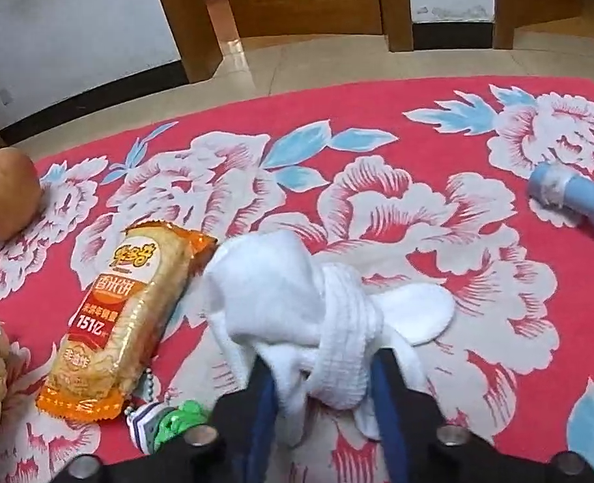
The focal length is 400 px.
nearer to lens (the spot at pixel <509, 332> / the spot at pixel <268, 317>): The spot at pixel <268, 317>
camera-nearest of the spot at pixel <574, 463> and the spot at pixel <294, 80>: The spot at pixel <574, 463>
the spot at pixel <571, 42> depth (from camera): 141.3 cm
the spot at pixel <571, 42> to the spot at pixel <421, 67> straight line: 88.5 cm
